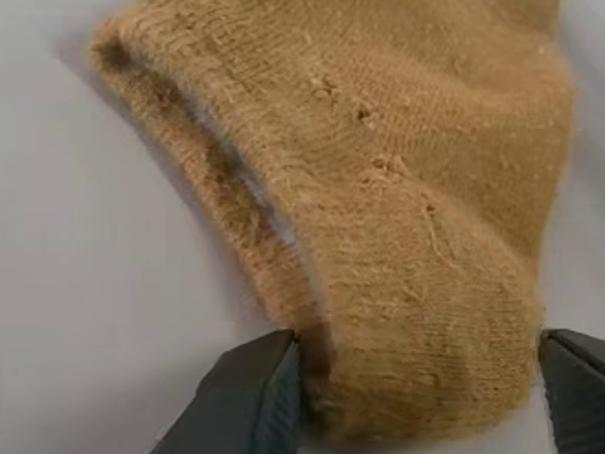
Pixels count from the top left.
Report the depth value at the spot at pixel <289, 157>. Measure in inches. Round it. 4 inches
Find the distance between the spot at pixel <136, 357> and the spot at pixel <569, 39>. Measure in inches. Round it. 7 inches
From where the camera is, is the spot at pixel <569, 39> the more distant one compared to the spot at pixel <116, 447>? yes
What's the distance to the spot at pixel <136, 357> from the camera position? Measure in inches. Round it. 4 inches
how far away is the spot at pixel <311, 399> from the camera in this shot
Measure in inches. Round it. 4 inches
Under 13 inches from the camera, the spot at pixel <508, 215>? yes
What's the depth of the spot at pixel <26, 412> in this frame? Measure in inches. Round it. 3 inches
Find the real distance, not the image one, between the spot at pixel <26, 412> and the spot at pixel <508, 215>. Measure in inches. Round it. 4 inches
